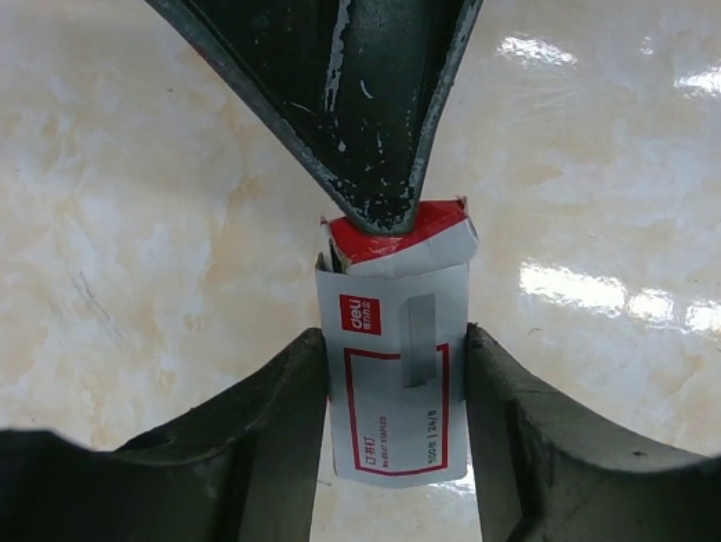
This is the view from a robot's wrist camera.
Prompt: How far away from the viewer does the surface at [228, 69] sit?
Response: Roughly 0.094 meters.

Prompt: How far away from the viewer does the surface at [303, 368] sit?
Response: Roughly 0.115 meters.

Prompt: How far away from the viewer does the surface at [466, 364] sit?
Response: Roughly 0.137 meters.

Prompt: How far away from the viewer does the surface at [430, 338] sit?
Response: Roughly 0.130 meters.

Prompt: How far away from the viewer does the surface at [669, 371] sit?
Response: Roughly 0.199 meters.

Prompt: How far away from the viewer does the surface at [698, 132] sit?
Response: Roughly 0.186 meters.

